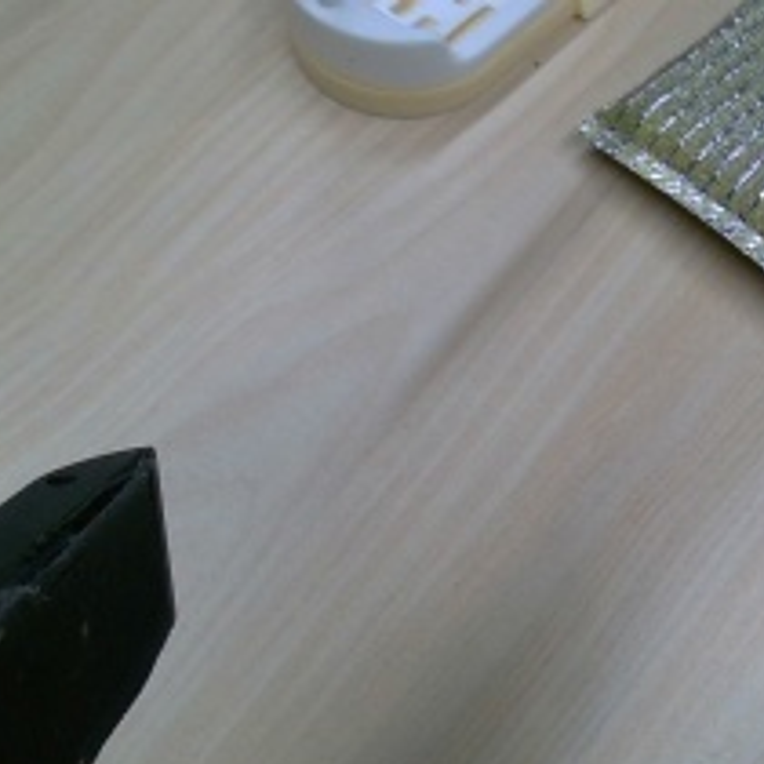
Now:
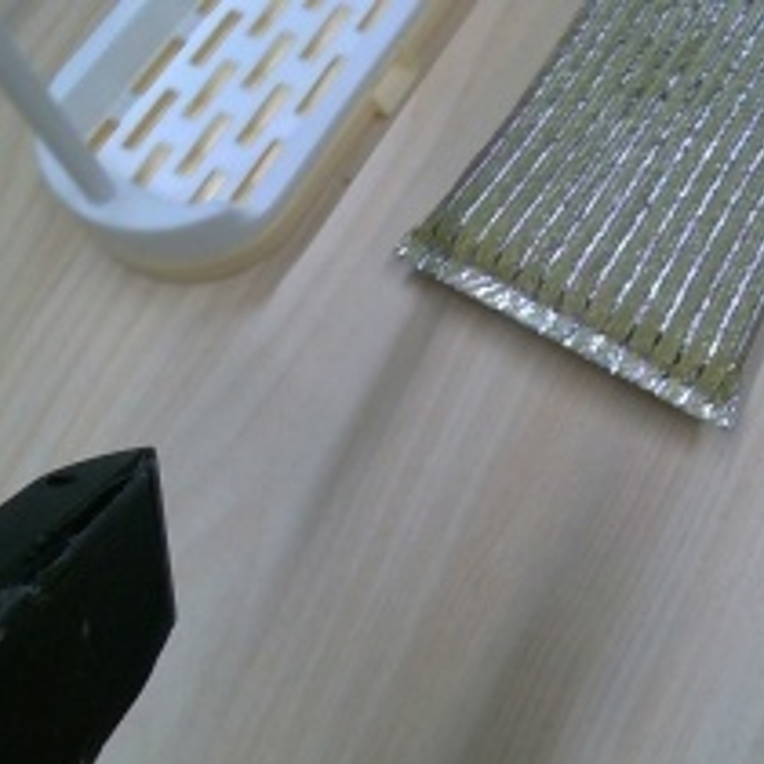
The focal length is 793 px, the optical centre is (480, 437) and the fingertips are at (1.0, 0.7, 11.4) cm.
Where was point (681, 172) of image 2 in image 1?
out of view
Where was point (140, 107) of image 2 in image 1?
out of view
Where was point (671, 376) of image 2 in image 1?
out of view
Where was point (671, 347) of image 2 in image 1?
out of view
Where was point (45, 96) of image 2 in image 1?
out of view
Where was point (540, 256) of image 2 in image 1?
[719, 152]
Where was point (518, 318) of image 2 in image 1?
[686, 204]
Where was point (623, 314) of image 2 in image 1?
out of view
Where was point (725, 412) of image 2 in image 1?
out of view
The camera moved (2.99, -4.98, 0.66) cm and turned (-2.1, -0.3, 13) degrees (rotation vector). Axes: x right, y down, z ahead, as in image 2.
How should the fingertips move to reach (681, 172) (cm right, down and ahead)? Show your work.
Match in image 1: out of view, so can't triangulate
Depth by eye ≈ 21.8 cm
Right of the camera = (x − centre x) × depth / focal length = (681 − 480) × 21.8 / 793 = 5.5 cm
Down from the camera = (y − centre y) × depth / focal length = (172 − 437) × 21.8 / 793 = -7.3 cm
From the fingertips = (right, down, depth) − fingertips = (5.5, -7.3, 21.8) − (1.0, 0.7, 11.4) = (4.5, -8.0, 10.4) cm
Would the fingertips close on that exact spot? no
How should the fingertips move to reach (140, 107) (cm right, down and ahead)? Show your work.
Match in image 1: out of view, so can't triangulate
Depth by eye ≈ 21.6 cm
Right of the camera ≈ -9.4 cm
Down from the camera ≈ -9.1 cm
From the fingertips = (right, down, depth) − fingertips = (-9.4, -9.1, 21.6) − (1.0, 0.7, 11.4) = (-10.4, -9.8, 10.2) cm
Would the fingertips close on that exact spot? no
